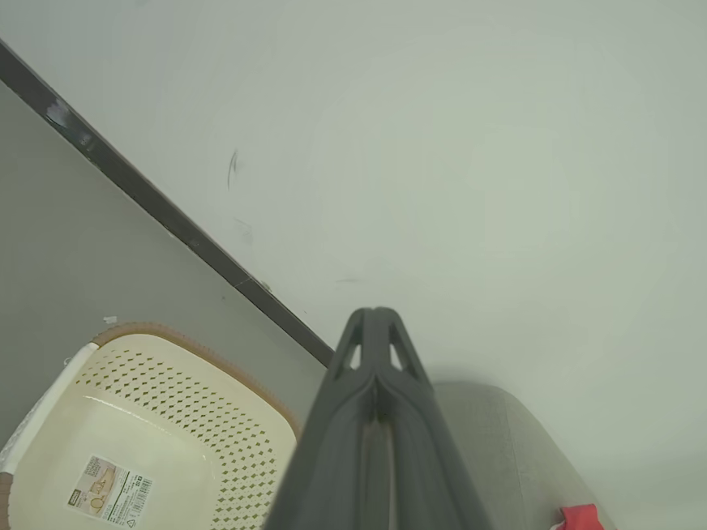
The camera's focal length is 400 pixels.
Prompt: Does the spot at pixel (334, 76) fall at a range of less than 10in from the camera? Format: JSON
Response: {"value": false}

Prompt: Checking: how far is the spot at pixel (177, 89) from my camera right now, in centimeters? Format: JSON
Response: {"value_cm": 49.1}

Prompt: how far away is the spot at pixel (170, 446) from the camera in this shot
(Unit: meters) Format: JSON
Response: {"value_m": 0.477}

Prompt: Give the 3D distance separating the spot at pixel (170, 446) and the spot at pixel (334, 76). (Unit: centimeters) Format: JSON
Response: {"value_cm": 47.1}

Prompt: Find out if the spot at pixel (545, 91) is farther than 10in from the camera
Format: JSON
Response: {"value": true}

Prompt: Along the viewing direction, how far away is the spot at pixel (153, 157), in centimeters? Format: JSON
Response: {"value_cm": 56.2}

